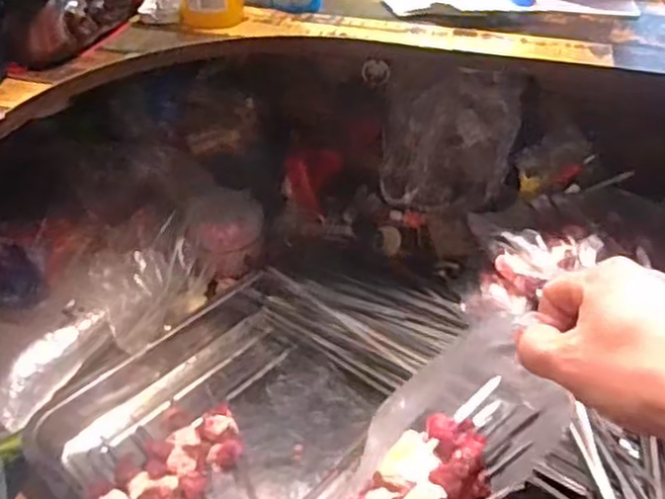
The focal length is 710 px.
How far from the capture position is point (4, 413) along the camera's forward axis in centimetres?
62.3

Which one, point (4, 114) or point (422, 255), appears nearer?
point (4, 114)

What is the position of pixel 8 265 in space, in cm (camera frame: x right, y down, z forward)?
(-29.6, 1.3, 65.1)

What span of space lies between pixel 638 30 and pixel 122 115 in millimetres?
545

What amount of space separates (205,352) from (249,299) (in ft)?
0.232

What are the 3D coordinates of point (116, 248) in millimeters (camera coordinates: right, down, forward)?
(-206, -3, 676)

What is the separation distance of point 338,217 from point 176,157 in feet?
0.673

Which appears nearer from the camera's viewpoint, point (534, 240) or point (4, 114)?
point (4, 114)

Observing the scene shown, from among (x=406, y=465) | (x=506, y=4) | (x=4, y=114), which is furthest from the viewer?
(x=506, y=4)

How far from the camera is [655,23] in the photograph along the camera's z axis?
24.72 inches

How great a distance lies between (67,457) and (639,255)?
525 mm

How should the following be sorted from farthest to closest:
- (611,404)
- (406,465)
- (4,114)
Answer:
(4,114) → (406,465) → (611,404)

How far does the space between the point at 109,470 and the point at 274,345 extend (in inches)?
7.65

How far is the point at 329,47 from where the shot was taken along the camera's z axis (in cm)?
83.6

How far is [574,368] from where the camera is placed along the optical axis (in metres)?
0.347

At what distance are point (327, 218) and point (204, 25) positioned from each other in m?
0.297

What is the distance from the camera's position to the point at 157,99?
0.800 m

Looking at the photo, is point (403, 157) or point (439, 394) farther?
point (403, 157)

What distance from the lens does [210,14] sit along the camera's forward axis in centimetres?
60.0

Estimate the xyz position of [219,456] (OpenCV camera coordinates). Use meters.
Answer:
(-0.092, 0.166, 0.601)

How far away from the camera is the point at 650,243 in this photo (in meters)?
0.666

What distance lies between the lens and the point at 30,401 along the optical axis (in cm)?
63.7

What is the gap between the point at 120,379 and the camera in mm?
668
